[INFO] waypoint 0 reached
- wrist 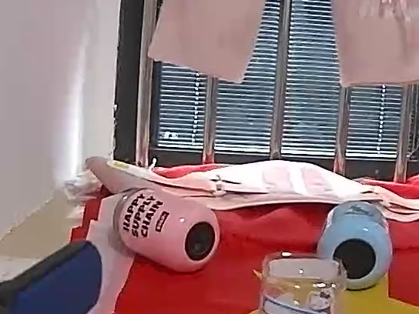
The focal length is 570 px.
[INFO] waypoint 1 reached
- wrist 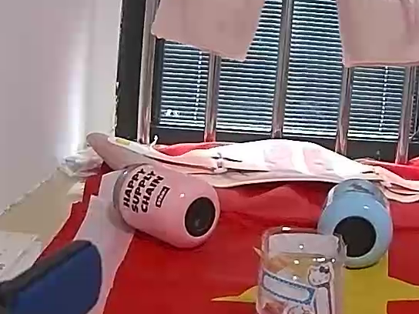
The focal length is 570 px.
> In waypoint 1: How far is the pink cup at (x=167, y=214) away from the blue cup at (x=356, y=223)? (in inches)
8.0 inches
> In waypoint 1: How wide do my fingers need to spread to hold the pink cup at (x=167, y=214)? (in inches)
3.3 inches
